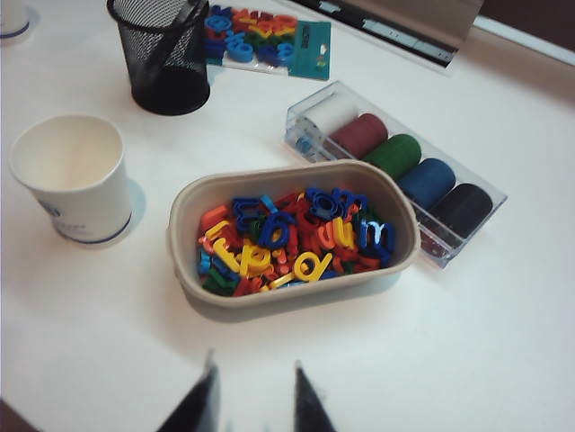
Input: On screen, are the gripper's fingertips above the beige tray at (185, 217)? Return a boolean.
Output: false
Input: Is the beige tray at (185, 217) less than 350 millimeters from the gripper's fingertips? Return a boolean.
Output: true
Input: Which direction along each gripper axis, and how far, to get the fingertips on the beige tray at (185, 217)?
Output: 79 millimeters to the left, 86 millimeters down, 205 millimeters forward
